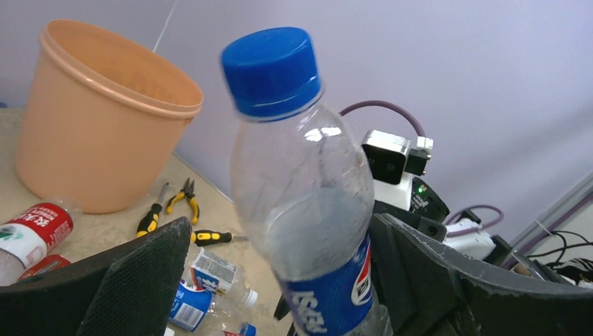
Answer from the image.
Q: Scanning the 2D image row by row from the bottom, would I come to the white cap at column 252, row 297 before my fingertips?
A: yes
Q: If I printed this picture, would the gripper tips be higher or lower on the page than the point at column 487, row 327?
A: higher
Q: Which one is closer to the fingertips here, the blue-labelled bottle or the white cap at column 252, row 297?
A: blue-labelled bottle
